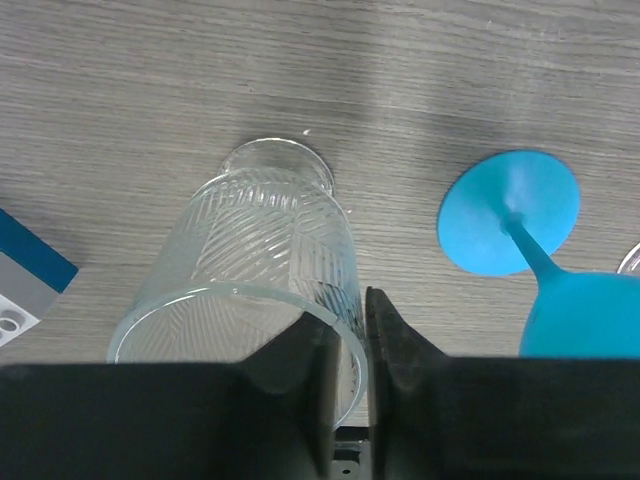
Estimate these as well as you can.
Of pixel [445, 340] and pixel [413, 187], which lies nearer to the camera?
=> pixel [413, 187]
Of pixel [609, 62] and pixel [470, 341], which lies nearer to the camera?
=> pixel [609, 62]
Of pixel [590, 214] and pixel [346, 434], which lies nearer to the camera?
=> pixel [590, 214]
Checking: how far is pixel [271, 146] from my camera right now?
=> 20 cm
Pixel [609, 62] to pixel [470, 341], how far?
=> 17 cm
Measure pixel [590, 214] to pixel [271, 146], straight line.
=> 17 cm
